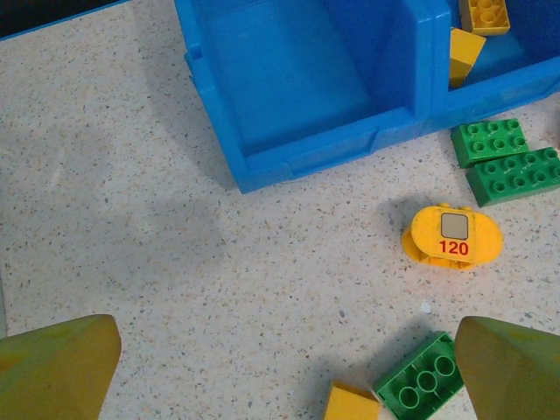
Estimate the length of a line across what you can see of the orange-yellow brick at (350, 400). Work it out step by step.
True span ≈ 3.2 cm
Edges: (327, 400), (377, 400)
Apparent span = 377 - 327 = 50 px
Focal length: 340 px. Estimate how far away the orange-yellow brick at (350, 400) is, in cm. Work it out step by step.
Depth = focal length * true span / apparent span = 340 * 3.2 / 50 = 21.8 cm
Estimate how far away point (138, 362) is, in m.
0.266
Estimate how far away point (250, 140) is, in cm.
31.8
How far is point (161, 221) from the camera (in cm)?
30.3
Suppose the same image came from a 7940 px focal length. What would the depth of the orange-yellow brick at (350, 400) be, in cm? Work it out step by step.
Depth = focal length * true span / apparent span = 7940 * 3.2 / 50 = 508.2 cm
